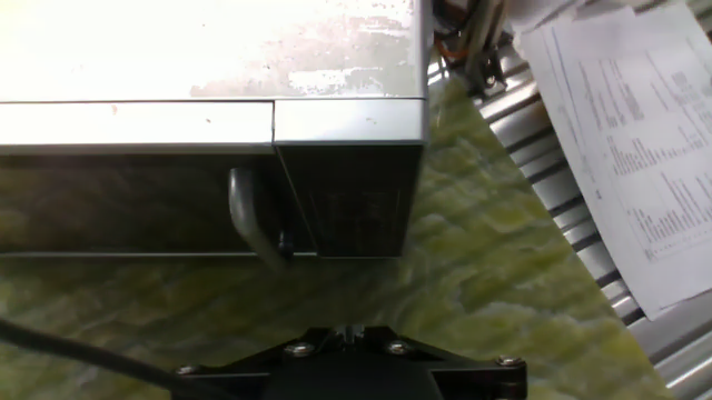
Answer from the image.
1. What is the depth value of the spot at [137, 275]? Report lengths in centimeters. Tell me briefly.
The camera sees the spot at [137, 275] at a depth of 48.7 cm.
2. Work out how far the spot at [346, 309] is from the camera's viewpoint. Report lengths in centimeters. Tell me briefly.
The camera is separated from the spot at [346, 309] by 48.4 cm.
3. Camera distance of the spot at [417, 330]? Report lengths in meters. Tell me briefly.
The range from the camera to the spot at [417, 330] is 0.479 m.
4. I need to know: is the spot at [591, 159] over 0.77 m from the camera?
no
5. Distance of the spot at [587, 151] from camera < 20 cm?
no
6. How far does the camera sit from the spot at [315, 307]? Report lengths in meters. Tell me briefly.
The z-distance from the camera to the spot at [315, 307] is 0.483 m.
